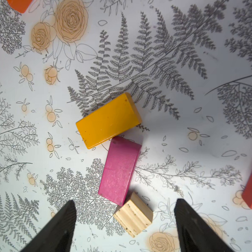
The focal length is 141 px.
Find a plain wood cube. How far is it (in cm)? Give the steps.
Position in the image: (133, 215)
Edge pixels: (122, 226), (146, 204)
Apparent size = √((146 − 122)² + (226 − 204)²) = 33 px
True size ≈ 3.2 cm
Distance from the camera = focal length × true size / apparent size = 141 × 3.2 / 33 = 13.7 cm
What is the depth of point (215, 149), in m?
0.123
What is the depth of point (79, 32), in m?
0.143
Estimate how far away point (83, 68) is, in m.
0.147
